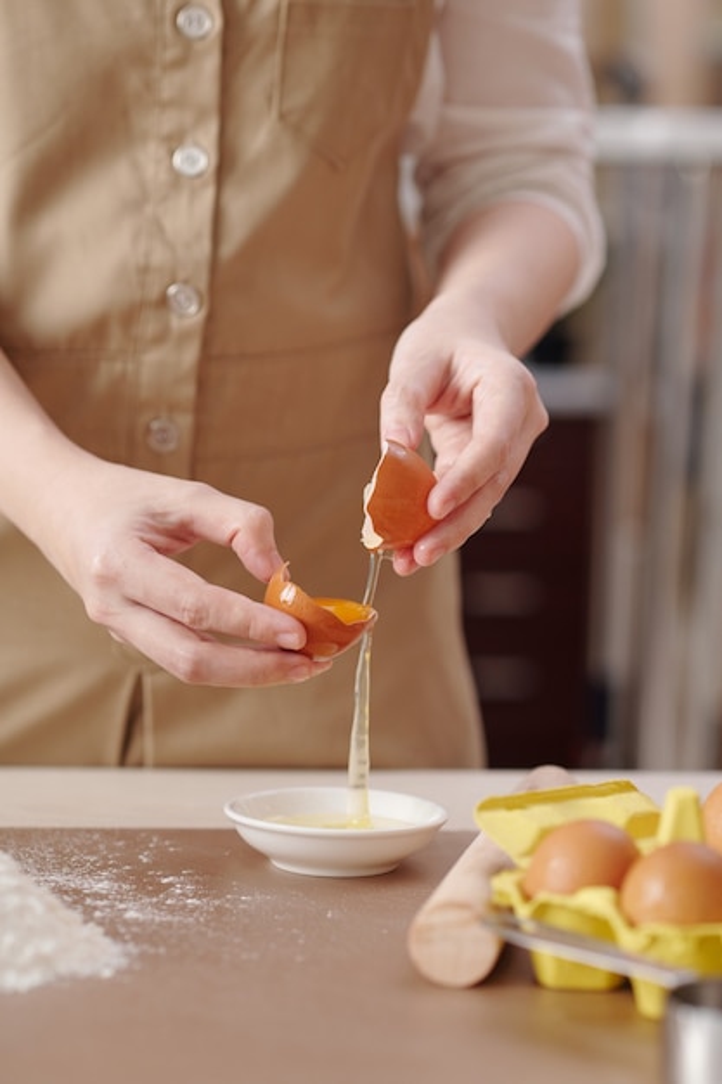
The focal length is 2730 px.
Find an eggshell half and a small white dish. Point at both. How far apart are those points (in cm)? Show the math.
Eggshell half: pixel (319, 615), depth: about 133.9 cm
Small white dish: pixel (331, 828), depth: about 135.1 cm
Offset across the image: about 10.6 cm
Depth offset = 135.1 - 133.9 = 1.2 cm
Straight-line distance = sqrt(offset across the image^2 + depth offset^2) = sqrt(10.6^2 + 1.2^2) = 10.7 cm
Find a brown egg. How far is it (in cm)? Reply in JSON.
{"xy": [579, 858], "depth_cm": 117.9}
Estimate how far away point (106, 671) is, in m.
1.59
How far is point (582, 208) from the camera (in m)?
1.73
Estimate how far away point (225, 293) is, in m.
1.58
